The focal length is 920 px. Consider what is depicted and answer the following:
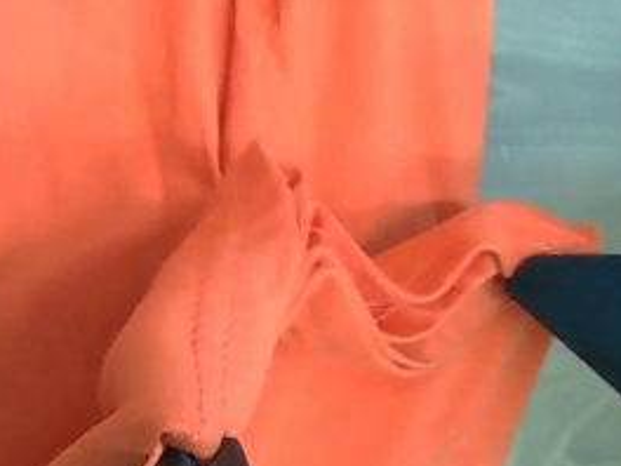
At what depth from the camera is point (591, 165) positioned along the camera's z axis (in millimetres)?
371

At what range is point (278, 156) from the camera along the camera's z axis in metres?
0.26

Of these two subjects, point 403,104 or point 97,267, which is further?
point 403,104

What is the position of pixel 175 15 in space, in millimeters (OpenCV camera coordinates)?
(-34, -53, 232)

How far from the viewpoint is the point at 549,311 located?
0.25m

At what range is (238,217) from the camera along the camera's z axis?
0.20 metres

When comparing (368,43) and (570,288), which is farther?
(368,43)

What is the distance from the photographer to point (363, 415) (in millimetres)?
247

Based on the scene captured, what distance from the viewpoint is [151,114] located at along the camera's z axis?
231 mm

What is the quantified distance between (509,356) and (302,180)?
0.08m

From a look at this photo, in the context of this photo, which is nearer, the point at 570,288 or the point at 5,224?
the point at 5,224

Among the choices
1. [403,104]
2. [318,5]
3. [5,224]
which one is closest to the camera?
[5,224]

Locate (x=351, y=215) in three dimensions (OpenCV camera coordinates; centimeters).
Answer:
(1.2, -0.5, 27.6)

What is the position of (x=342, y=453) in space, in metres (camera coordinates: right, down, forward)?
(0.009, 0.060, 0.247)

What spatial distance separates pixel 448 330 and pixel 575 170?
5.51 inches

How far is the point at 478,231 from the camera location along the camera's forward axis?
25.5cm

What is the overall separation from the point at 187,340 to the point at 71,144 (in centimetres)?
7.7

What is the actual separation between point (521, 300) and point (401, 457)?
2.16 inches

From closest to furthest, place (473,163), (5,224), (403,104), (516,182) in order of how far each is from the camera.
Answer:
(5,224) < (403,104) < (473,163) < (516,182)

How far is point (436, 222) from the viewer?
0.30 metres

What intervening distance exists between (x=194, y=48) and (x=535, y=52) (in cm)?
15.3

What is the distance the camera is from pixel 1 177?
0.676 feet
